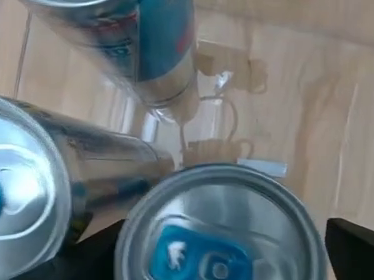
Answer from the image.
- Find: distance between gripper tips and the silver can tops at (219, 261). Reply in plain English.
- Measured from the fingertips, the silver can tops at (219, 261) is 34 mm away.
